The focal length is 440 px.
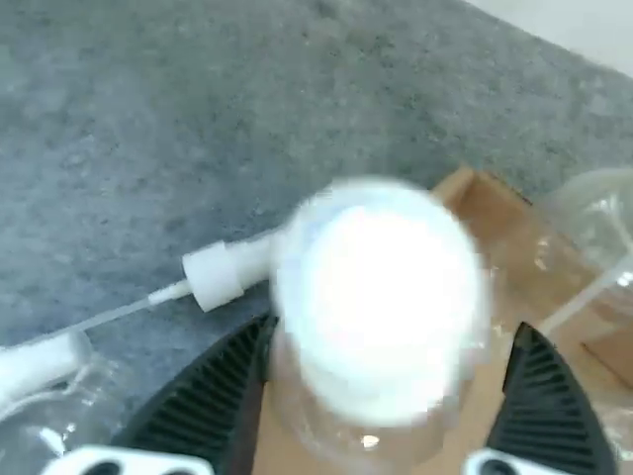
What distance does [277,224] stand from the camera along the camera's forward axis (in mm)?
192

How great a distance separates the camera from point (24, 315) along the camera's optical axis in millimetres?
169

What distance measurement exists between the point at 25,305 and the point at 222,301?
7.6 cm

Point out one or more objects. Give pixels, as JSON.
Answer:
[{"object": "capped bottle", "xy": [382, 288]}]

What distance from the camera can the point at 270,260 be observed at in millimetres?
167

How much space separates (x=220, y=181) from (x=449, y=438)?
0.139m

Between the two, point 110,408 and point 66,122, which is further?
point 66,122

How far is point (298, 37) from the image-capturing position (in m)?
0.234

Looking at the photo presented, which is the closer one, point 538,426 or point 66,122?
point 538,426

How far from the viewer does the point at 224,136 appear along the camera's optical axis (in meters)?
0.207

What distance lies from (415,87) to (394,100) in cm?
1.5

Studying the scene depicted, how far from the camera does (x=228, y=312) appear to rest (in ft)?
0.575

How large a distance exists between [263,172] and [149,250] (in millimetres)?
59

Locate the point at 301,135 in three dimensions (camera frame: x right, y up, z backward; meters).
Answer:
(-0.013, 0.049, -0.211)

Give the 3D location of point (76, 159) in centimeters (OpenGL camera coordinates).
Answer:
(-11.0, 3.4, -19.6)

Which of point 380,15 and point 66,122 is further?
point 380,15

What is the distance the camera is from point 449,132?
0.218 meters

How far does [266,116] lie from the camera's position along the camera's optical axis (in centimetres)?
21.3
